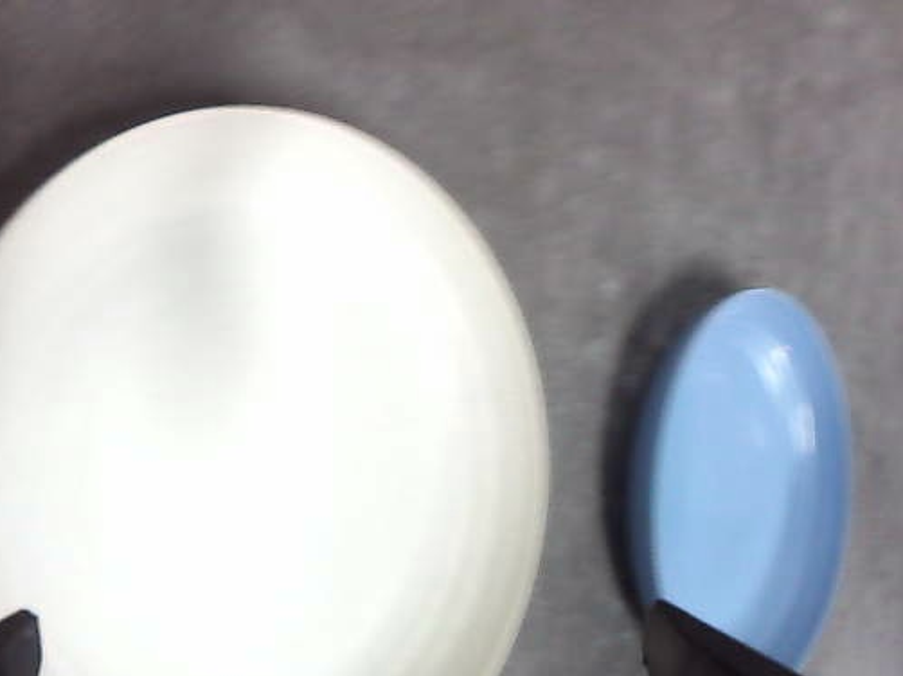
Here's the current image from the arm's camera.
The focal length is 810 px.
Would the blue plate at pixel 745,470 remain out ahead of the end effector after it moves 500 millimeters forward? Write 1 for yes and 0 for no. 0
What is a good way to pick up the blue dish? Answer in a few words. Grip it gently by the rim.
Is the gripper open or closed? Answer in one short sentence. The gripper is open.
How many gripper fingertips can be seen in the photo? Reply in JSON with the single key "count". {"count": 2}
How far forward of the tool tip is the white plate at pixel 234,466, along the tool axis? Approximately 117 millimeters
